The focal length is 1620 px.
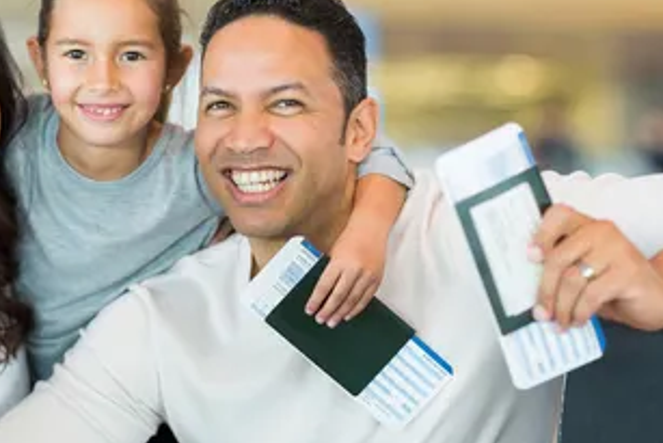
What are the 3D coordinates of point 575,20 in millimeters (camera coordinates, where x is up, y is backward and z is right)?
(1729, -14207, 2096)

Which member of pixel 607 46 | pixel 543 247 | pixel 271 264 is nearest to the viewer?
pixel 543 247

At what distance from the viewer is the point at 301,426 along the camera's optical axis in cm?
232

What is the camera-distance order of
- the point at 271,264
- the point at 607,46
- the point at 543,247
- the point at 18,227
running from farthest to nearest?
the point at 607,46 → the point at 18,227 → the point at 271,264 → the point at 543,247

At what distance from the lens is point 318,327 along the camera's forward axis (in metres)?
2.16

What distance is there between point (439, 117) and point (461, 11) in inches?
194

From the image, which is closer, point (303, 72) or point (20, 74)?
point (303, 72)

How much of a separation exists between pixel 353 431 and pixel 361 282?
0.87 feet

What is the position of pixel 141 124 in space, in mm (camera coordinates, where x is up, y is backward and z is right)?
(172, -2849, -335)

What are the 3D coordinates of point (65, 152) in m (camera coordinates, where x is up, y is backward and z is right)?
(0.13, -2.91, -0.48)

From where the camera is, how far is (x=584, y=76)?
1787cm

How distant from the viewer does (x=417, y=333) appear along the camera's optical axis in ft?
7.54

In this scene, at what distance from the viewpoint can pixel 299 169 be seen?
236 cm

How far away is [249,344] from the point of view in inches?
93.9

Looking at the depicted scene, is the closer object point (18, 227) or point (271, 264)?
point (271, 264)

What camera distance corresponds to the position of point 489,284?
6.06 feet

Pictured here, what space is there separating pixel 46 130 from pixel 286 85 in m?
0.75

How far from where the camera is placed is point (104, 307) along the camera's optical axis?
8.64 feet

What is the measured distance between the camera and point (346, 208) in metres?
2.52

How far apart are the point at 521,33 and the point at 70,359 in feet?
47.3

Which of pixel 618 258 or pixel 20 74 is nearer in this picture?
pixel 618 258

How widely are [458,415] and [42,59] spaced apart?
45.8 inches

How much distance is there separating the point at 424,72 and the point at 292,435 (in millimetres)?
15475
